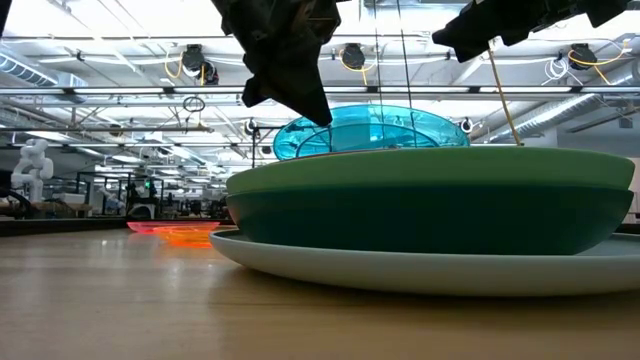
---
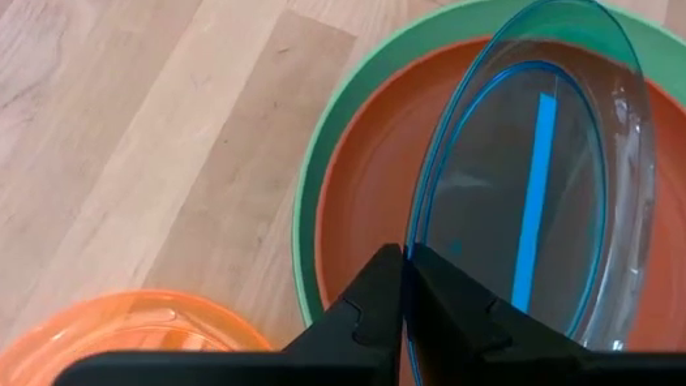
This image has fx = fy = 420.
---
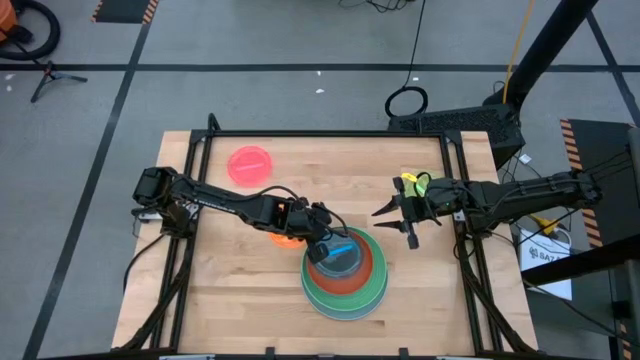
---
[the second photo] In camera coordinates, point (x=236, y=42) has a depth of 243 millimeters.
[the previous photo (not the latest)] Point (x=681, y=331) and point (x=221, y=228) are 228 millimeters apart.
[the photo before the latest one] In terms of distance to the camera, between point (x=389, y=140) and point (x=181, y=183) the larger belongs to point (x=181, y=183).
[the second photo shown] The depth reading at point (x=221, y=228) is 218 millimeters.
